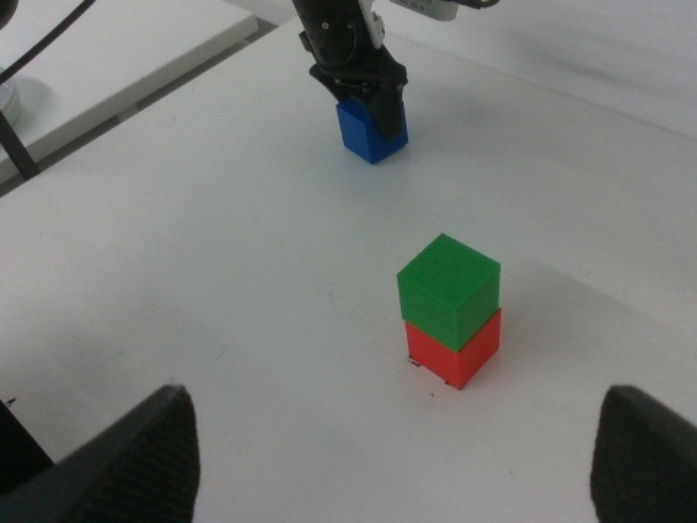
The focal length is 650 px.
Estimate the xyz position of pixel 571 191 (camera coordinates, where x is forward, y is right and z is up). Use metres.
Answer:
(0.621, 0.210, 0.066)

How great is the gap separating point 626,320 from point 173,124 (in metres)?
0.53

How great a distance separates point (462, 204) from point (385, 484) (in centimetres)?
28.4

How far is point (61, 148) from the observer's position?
0.81 meters

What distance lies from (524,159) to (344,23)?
9.00 inches

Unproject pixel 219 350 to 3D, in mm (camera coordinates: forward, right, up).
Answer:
(540, -106, -74)

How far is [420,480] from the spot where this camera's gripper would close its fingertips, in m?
0.35

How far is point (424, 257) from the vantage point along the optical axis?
447 millimetres

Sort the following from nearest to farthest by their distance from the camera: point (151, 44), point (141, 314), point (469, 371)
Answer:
point (469, 371)
point (141, 314)
point (151, 44)

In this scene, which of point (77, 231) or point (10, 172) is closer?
point (77, 231)

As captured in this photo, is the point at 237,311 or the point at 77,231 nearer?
the point at 237,311

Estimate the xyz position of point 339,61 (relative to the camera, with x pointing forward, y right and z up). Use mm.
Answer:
(586, -8, 178)

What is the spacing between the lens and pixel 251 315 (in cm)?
56.0

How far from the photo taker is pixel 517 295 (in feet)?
1.78

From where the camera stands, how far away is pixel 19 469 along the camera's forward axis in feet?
1.61

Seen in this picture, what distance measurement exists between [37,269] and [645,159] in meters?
0.60

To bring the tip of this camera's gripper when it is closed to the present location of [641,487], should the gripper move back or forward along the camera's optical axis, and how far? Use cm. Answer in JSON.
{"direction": "back", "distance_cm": 1.8}

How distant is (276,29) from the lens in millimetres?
894

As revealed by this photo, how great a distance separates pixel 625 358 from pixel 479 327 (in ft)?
0.40

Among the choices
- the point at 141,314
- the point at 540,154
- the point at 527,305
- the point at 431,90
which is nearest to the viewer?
the point at 527,305

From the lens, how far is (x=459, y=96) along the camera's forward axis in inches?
29.25

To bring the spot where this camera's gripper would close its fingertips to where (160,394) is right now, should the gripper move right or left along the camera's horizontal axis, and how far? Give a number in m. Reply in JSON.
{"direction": "left", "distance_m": 0.040}

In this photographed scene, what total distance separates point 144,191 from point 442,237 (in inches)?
14.54

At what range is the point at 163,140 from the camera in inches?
29.49

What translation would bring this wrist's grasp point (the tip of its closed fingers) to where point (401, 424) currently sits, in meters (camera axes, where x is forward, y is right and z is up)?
(0.355, 0.031, -0.085)

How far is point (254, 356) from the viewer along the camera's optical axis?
53.1 cm

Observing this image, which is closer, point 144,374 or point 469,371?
point 469,371
